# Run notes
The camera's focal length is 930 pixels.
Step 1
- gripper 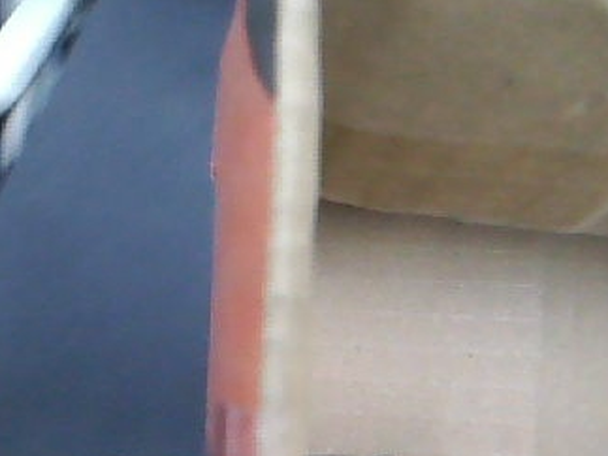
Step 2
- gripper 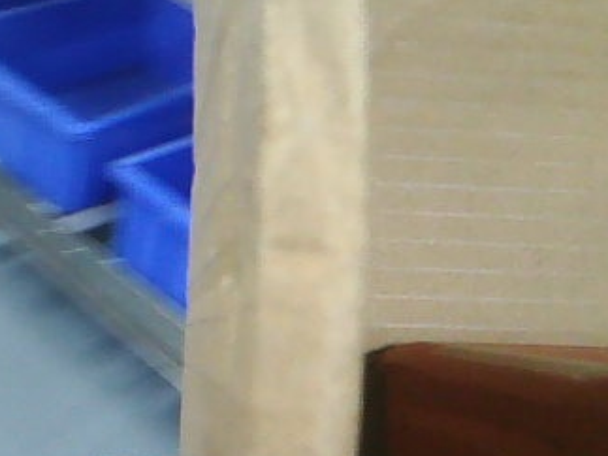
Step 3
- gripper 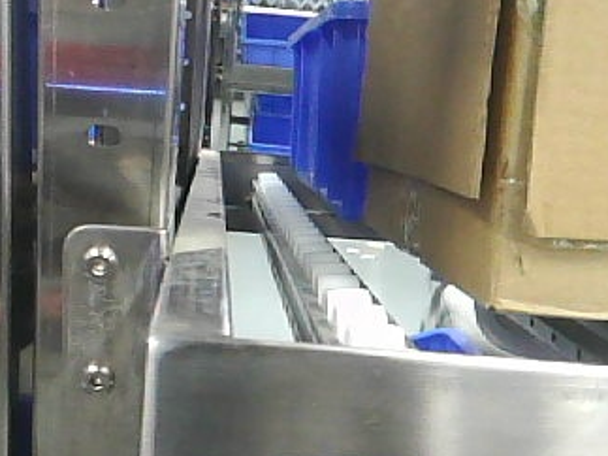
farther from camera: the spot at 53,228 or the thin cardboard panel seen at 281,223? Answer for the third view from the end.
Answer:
The spot at 53,228.
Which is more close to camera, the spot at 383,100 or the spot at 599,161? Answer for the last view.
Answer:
The spot at 599,161.
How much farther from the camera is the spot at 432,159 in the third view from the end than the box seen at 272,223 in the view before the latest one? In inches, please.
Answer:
4.7 inches.
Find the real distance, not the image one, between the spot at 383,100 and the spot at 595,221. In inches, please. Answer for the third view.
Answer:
About 6.0 inches.
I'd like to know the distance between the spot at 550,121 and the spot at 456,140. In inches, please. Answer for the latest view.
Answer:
About 2.4 inches.
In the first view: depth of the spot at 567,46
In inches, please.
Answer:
About 6.5 inches.
